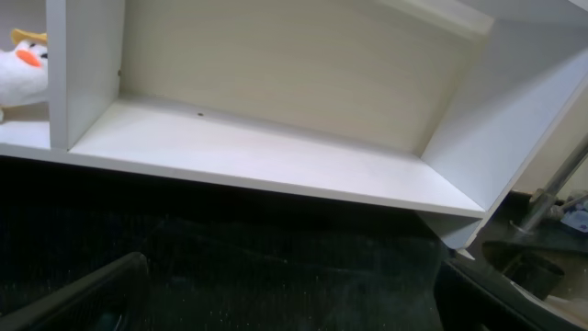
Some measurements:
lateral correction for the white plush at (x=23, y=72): left by 23.5cm
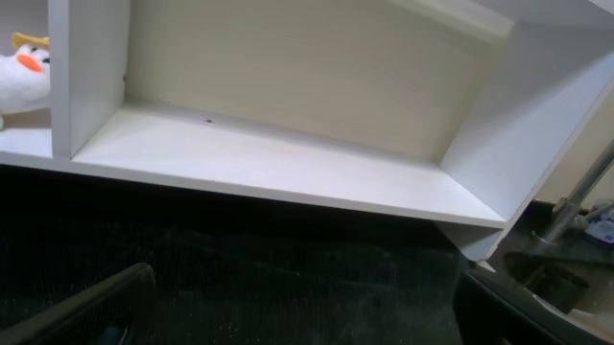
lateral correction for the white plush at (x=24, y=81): left by 23.6cm
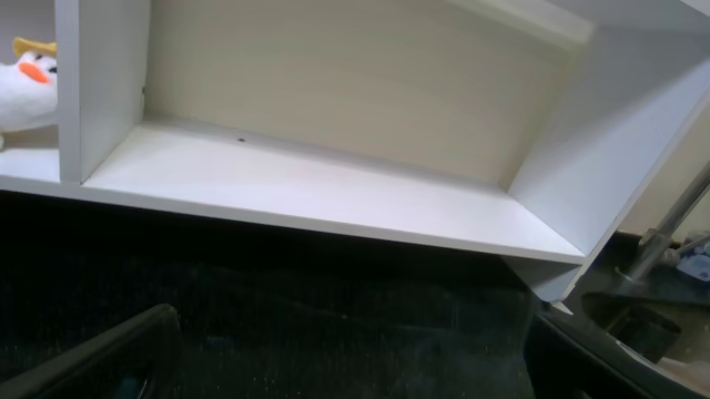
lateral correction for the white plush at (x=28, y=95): left by 23.6cm
